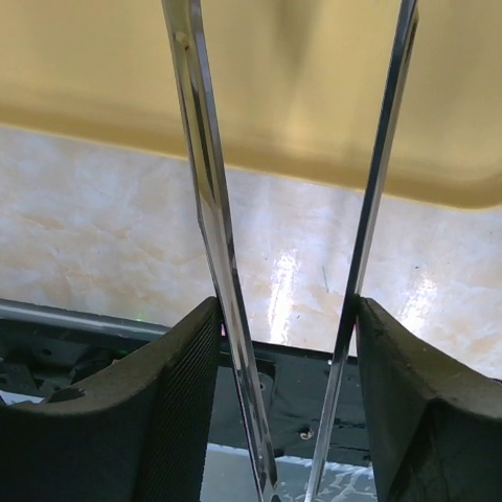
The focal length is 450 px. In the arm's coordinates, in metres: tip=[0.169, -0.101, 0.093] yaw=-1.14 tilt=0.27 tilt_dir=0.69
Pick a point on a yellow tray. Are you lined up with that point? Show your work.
Yellow tray: pixel (54, 67)
Where the gripper would land: (301, 191)
Gap right in the image ~ -0.105 m
Gap up in the image ~ 0.056 m
Image right, in the arm's axes = (cos(yaw), sin(yaw)) = (cos(-1.14), sin(-1.14)) = (0.418, -0.909)
Image up, in the arm's axes = (-sin(yaw), cos(yaw)) = (0.909, 0.418)
Move = gap right * image right + gap up * image up = -0.105 * (0.418, -0.909) + 0.056 * (0.909, 0.418) = (0.007, 0.119) m
Goal = tip + move = (0.169, -0.101) + (0.007, 0.119) = (0.176, 0.018) m
Distance to move = sqrt(0.007**2 + 0.119**2) = 0.119 m
Lined up (within 0.02 m)? 0.119 >= 0.02, so no
